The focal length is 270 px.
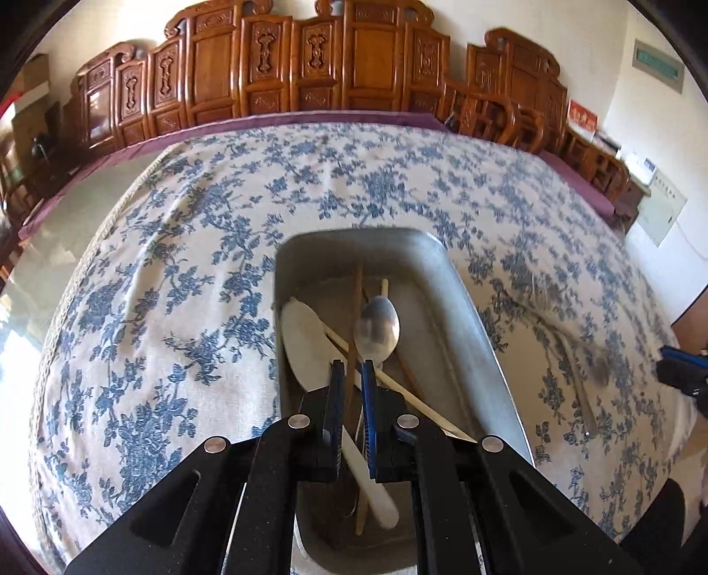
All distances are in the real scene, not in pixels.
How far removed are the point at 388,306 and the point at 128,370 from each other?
21.7 cm

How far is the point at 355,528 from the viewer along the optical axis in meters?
0.12

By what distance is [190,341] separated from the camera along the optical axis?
0.19m

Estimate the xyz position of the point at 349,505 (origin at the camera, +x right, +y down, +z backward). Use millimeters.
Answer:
(-2, 123, -130)

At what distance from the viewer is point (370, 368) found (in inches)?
4.47

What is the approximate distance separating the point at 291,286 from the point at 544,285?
0.27 m

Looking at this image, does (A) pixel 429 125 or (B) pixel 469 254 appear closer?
(B) pixel 469 254

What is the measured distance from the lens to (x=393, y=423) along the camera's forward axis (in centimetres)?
8.1

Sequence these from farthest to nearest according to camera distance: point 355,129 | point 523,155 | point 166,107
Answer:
point 166,107, point 523,155, point 355,129

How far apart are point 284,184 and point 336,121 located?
2.374ft

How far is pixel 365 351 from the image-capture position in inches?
6.91

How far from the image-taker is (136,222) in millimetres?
277

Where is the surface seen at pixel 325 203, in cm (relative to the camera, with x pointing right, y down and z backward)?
(-3.4, -11.5, -30.5)

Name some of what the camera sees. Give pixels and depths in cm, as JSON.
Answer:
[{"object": "grey metal tray", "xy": [469, 310], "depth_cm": 16.2}, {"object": "metal spoon", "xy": [379, 330], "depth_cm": 17.6}, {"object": "white plastic spoon", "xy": [305, 341], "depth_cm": 17.1}]

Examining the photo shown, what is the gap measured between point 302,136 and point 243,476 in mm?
540

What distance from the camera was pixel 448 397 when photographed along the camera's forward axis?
0.18 m

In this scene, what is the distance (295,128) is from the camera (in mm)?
479

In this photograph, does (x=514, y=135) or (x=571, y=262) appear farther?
(x=514, y=135)
